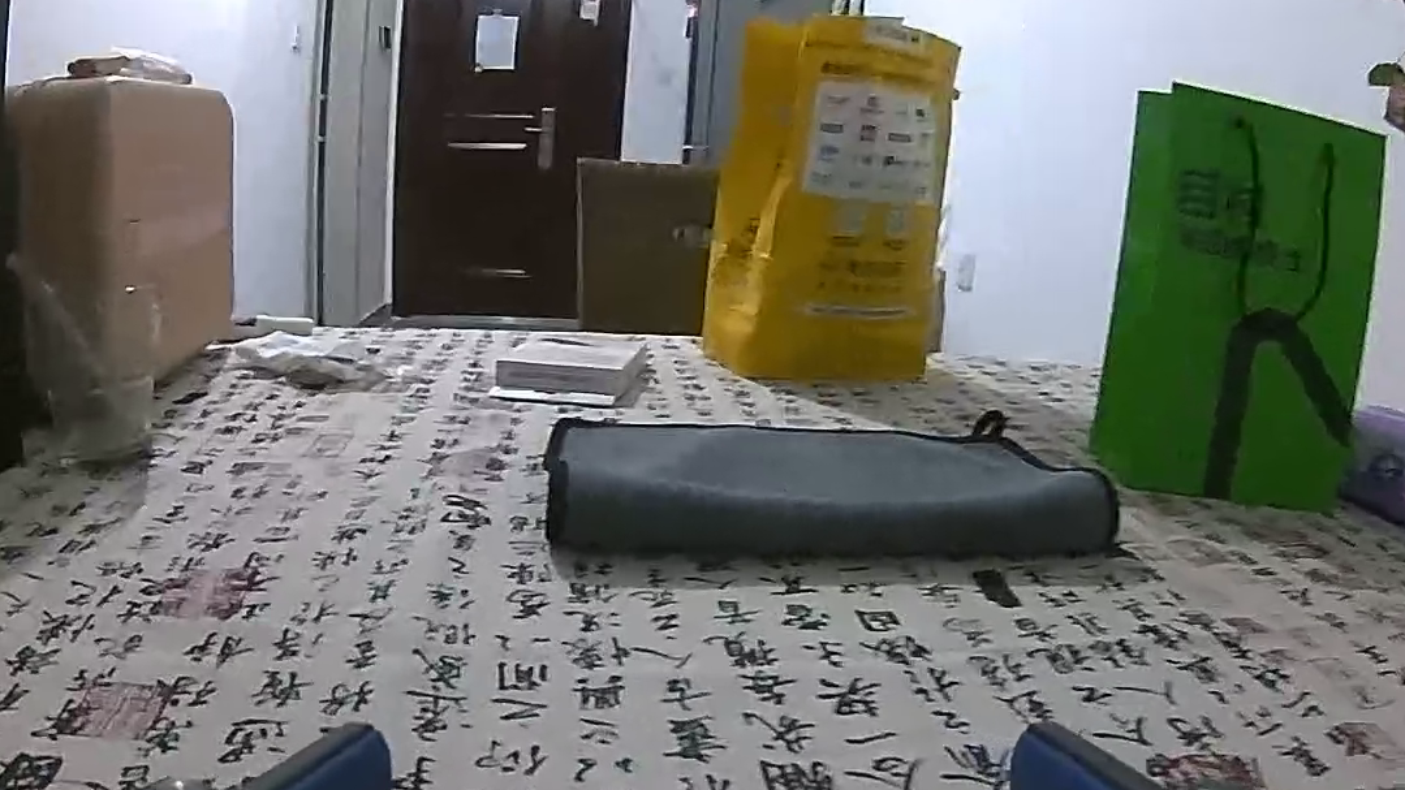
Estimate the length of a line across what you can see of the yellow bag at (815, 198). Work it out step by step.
Physical span ≈ 19.4 cm
Opposite edges: (719, 189), (938, 210)
Span in pixels = sqrt((938 - 719)^2 + (210 - 189)^2) = 220 px
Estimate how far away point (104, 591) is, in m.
0.365
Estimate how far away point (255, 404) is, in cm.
64.9
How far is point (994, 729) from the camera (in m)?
0.327
